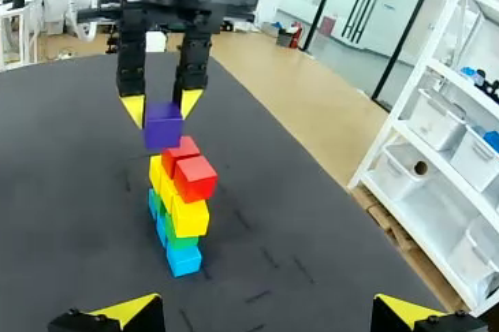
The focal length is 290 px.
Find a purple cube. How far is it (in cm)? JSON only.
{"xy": [164, 119], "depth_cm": 20.9}
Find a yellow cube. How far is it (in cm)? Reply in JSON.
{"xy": [189, 215], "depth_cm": 26.3}
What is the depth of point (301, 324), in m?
0.307
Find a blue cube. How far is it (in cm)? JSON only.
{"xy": [185, 261], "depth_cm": 29.0}
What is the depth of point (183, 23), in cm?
16.6
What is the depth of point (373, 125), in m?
2.758
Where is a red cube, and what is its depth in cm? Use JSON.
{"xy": [194, 174], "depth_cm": 25.4}
